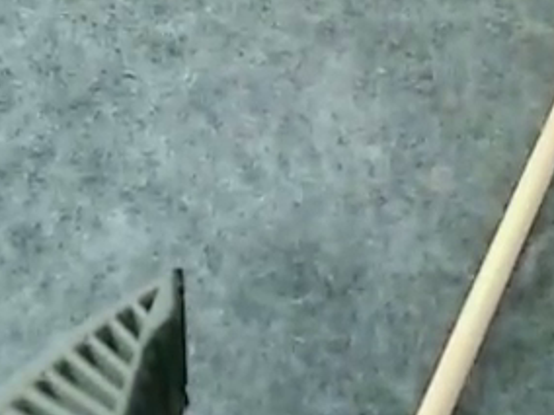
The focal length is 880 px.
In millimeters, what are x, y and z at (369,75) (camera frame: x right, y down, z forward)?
(21, -30, 196)

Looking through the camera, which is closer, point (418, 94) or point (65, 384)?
point (65, 384)

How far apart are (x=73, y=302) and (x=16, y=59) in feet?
0.184

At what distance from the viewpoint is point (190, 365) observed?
179 millimetres

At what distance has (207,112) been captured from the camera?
0.192m

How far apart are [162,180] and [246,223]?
0.066 feet

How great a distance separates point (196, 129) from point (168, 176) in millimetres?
12

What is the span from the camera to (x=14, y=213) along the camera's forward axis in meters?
0.185

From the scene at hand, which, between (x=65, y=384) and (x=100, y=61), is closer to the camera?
(x=65, y=384)

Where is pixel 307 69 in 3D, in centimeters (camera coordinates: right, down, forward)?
(0.7, -3.1, 19.5)

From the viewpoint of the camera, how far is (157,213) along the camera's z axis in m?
0.186

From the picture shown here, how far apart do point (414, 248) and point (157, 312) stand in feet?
0.275

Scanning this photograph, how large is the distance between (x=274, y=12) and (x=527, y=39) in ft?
0.192

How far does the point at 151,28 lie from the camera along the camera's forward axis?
19.7 cm

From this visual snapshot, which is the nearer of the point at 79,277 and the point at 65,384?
the point at 65,384

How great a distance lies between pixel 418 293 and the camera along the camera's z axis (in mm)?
184

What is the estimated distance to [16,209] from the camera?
185 millimetres

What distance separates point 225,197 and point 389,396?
2.07 inches

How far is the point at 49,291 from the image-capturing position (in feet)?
0.596

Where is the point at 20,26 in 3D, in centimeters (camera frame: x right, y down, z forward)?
(-5.7, -4.1, 19.6)

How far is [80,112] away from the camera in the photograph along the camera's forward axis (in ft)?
0.627
